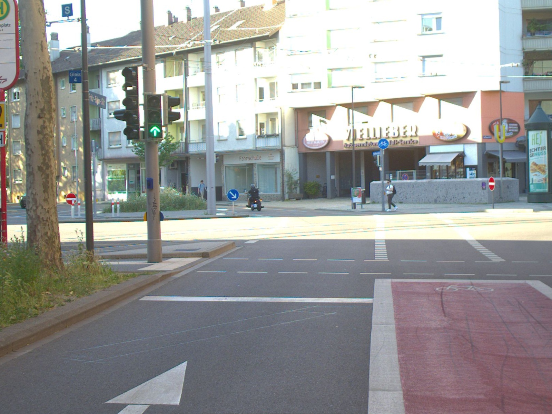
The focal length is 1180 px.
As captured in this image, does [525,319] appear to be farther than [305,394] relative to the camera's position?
Yes

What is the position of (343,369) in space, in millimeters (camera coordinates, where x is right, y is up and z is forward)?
(547, -1319, 9685)

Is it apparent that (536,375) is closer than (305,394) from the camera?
No

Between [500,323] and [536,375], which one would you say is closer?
[536,375]

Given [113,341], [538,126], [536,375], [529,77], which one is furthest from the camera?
[529,77]

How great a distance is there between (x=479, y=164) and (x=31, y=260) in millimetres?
66005

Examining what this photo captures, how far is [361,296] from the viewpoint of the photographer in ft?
51.2

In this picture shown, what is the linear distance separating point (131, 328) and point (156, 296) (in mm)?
3066

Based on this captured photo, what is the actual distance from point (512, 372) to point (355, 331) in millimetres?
2618

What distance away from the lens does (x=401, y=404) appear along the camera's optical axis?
821 cm

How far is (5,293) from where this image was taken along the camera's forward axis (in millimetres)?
12347

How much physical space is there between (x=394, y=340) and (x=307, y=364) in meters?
1.68

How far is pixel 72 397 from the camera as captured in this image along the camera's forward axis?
833 cm

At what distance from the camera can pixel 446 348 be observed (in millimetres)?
10869

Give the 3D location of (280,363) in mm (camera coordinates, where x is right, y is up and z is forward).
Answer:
(37, -1306, 9946)

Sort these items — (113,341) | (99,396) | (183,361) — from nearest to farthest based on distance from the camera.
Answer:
(99,396) → (183,361) → (113,341)

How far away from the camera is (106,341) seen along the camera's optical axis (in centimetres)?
1141

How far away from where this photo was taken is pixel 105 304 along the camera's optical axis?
13.8m

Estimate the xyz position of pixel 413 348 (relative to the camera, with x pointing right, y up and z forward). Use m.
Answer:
(1.26, -1.29, 10.86)

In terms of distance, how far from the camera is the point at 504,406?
8.16 m

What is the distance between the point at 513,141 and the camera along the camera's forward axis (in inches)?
3066

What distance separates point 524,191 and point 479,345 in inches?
2327

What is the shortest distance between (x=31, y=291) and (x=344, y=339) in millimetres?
3592
